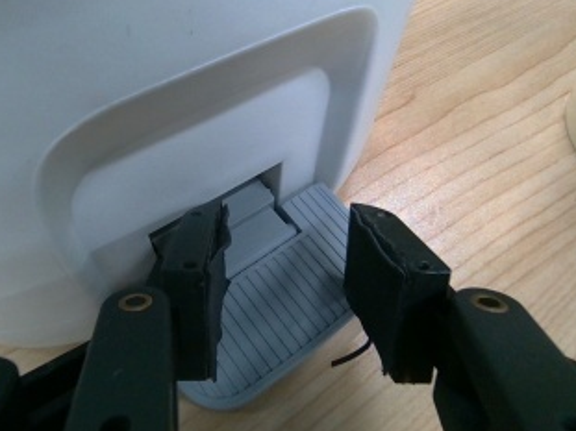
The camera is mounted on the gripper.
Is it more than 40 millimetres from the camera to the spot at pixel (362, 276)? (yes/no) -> Yes
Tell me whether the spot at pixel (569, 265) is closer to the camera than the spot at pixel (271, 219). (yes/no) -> No
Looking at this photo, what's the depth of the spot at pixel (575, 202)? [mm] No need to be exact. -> 150 millimetres
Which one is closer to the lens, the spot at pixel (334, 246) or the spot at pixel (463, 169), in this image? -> The spot at pixel (334, 246)
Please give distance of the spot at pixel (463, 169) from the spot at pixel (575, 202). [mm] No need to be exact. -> 38 millimetres
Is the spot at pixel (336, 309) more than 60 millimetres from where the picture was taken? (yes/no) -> Yes
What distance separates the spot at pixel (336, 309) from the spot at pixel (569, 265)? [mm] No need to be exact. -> 86 millimetres
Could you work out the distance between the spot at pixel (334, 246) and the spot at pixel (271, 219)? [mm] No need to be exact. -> 18 millimetres
